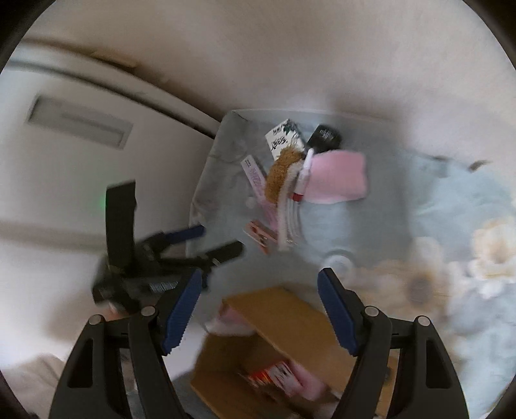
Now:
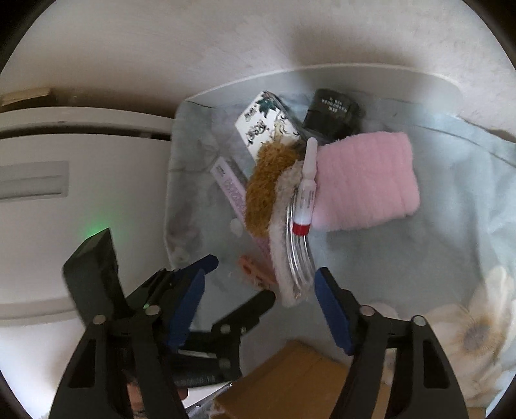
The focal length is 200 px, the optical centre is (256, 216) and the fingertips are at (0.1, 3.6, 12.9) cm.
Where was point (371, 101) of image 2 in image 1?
[350, 133]
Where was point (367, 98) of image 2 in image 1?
[348, 131]
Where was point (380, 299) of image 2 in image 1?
[340, 252]
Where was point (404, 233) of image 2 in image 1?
[358, 209]
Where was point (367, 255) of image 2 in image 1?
[333, 221]
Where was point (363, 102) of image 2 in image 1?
[345, 133]
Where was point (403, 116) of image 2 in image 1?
[368, 143]
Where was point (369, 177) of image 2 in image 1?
[339, 175]
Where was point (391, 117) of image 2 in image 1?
[360, 143]
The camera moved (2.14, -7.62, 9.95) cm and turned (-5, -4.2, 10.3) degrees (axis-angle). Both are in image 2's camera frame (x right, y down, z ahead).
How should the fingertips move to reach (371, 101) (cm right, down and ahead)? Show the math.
Same point in image 1: (350, 133)
Lens distortion: too large to triangulate
Depth ≈ 14.0 cm
Right of the camera ≈ 10.7 cm
Down from the camera ≈ -10.7 cm
From the fingertips = (right, down, depth) - fingertips = (10.7, -10.7, 14.0) - (0.1, 3.6, 12.9) = (10.6, -14.3, 1.1) cm
Between the fingers? no
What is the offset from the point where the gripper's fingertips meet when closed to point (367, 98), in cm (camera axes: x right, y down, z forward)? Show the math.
Same point in image 1: (348, 131)
Lens distortion: too large to triangulate
Depth ≈ 14.0 cm
Right of the camera ≈ 10.2 cm
Down from the camera ≈ -10.9 cm
From the fingertips = (right, down, depth) - fingertips = (10.2, -10.9, 14.0) - (0.1, 3.6, 12.9) = (10.1, -14.5, 1.1) cm
Between the fingers? no
